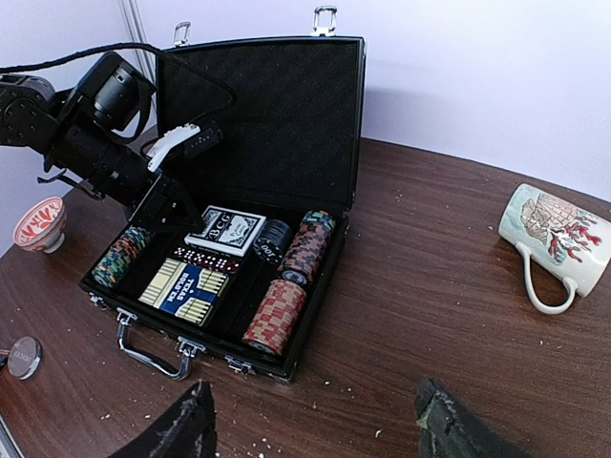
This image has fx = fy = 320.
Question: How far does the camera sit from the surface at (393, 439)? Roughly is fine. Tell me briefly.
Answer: The range from the camera to the surface at (393, 439) is 23 centimeters.

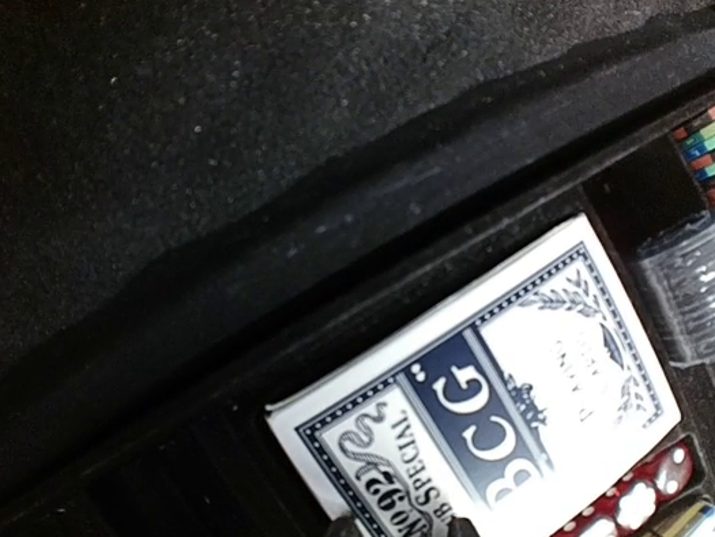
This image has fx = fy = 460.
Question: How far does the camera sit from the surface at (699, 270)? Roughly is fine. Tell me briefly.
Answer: The range from the camera to the surface at (699, 270) is 9 centimeters.

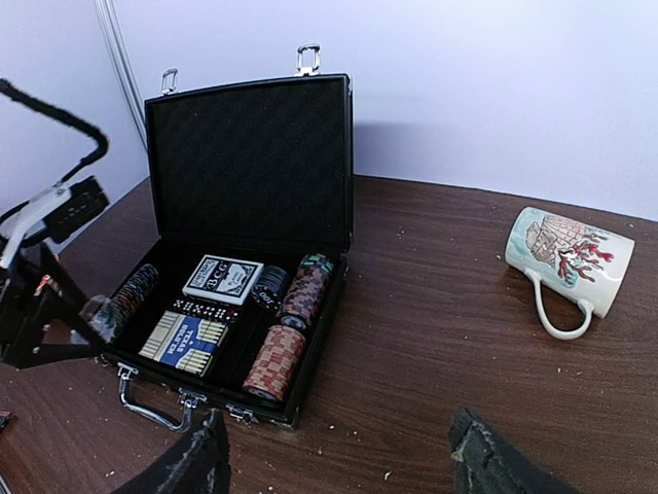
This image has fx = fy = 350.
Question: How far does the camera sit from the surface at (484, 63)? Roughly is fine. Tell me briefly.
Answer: The range from the camera to the surface at (484, 63) is 42 centimeters.

